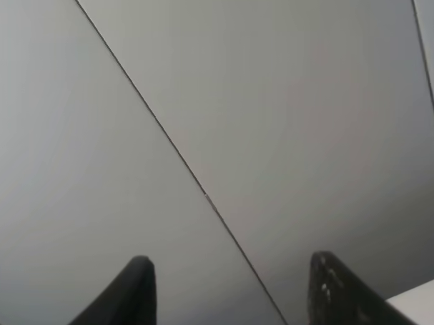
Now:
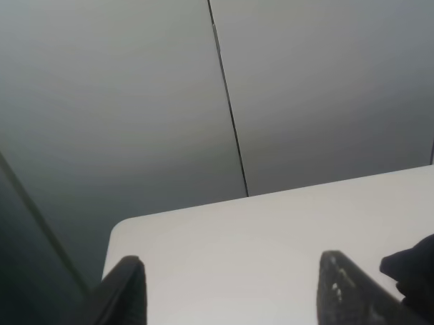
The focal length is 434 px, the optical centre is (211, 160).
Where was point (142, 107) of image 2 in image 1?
[167, 277]
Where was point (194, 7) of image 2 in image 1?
[187, 191]
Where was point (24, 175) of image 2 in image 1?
out of view
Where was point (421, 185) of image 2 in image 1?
out of view
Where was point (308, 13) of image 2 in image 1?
[295, 161]
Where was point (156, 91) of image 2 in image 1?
[175, 261]
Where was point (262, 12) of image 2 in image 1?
[251, 174]
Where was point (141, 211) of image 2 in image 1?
out of view
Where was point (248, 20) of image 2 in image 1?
[240, 184]
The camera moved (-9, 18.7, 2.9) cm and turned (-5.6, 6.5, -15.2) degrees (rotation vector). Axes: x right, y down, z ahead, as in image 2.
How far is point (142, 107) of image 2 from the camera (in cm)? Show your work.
Same point in image 1: (167, 277)
Lens distortion: small
With the camera's turn undone = (167, 277) rotated by (5.6, -6.5, 15.2) degrees = (95, 213)
Shift in y = 213 − 107 = 106 px
Pixels from centre = 213 − 160 = 53 px
Depth = (focal length × move down − pixels from centre × move ahead) / shift = (434 × 18.7 − 53 × 2.9) / 106 = (8115.8 − 153.7) / 106 = 7962.1 / 106 = 75.1 cm
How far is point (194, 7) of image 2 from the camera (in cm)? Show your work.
Same point in image 1: (187, 191)
Lens distortion: small
With the camera's turn undone = (187, 191) rotated by (5.6, -6.5, 15.2) degrees = (136, 135)
Shift in y = 135 − 7 = 128 px
Pixels from centre = 135 − 160 = -25 px
Depth = (focal length × move down − pixels from centre × move ahead) / shift = (434 × 18.7 − (-25) × 2.9) / 128 = (8115.8 − (-72.5)) / 128 = 8188.3 / 128 = 64.0 cm
